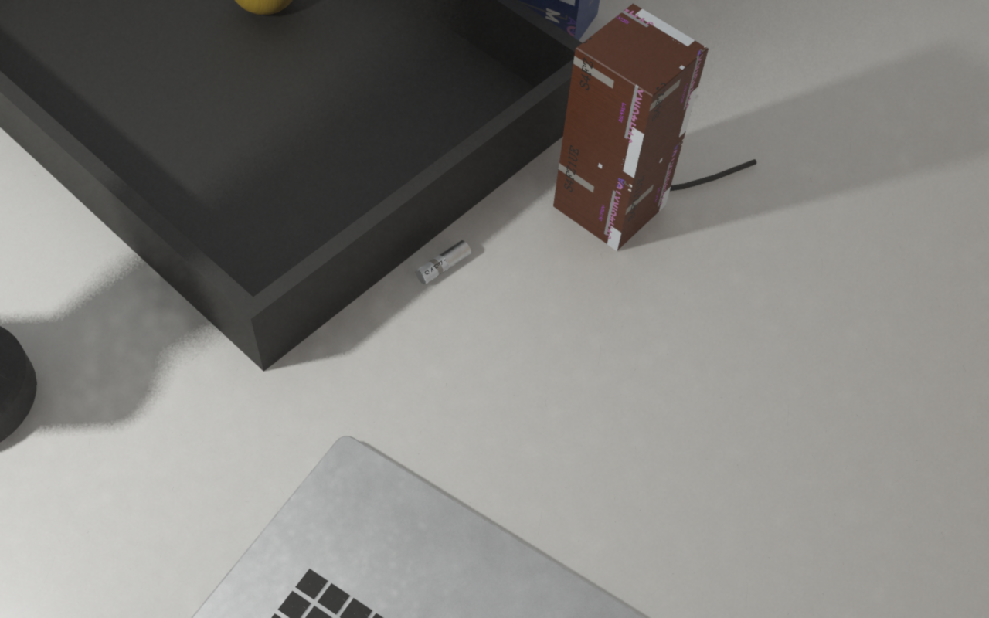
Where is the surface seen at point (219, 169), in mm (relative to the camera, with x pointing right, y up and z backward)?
(-245, 124, -976)

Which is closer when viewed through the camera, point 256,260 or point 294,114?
point 256,260

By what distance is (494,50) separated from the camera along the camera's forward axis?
41.83 inches

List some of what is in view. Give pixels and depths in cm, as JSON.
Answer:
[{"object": "box", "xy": [626, 123], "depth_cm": 83.4}]

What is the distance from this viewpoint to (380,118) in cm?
102.0

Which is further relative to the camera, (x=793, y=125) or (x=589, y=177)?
(x=793, y=125)

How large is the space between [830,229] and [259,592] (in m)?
0.576

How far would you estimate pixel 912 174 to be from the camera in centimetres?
101.6

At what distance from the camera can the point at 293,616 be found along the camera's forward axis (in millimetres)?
744

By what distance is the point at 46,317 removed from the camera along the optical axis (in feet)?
2.898

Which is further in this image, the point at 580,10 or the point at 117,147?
the point at 580,10

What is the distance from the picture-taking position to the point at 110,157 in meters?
0.977

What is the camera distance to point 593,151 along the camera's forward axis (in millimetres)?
882

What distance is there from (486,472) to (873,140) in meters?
0.508

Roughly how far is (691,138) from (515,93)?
6.77 inches

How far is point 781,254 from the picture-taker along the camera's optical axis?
955 mm

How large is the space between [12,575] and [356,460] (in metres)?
0.250

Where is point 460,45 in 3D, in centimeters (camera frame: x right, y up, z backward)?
(-3.4, 26.0, -108.0)
